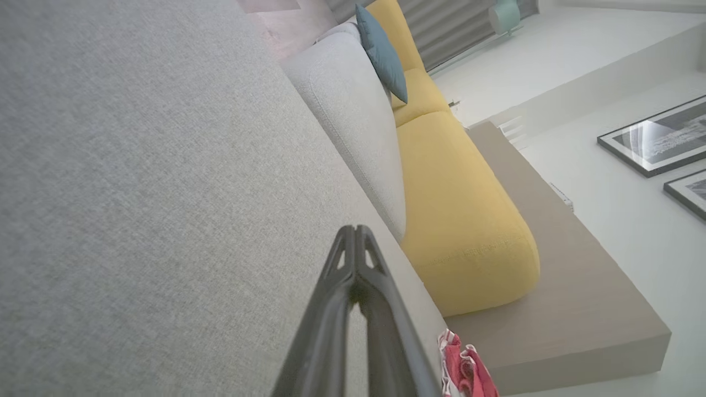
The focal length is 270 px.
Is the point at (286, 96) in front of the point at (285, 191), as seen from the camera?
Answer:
No
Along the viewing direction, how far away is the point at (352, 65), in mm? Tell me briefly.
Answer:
924 mm.
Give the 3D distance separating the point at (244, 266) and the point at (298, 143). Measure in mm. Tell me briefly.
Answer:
Somewhere around 178 mm.
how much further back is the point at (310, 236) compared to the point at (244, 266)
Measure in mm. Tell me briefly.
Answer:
79 mm, approximately.
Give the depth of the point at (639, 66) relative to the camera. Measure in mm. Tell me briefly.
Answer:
1562 mm from the camera.
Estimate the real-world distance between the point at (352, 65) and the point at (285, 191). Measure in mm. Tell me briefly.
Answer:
Just about 825 mm.
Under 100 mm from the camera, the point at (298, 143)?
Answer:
No
